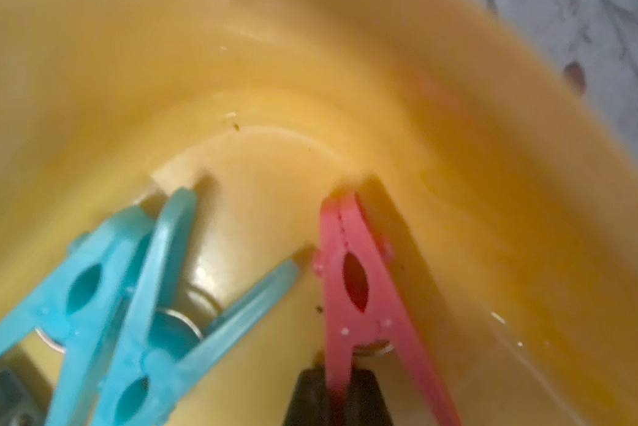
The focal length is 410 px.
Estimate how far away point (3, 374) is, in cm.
9.5
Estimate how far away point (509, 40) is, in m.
0.10
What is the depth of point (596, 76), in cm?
9.6
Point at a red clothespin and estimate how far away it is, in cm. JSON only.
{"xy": [367, 318], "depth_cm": 8.4}
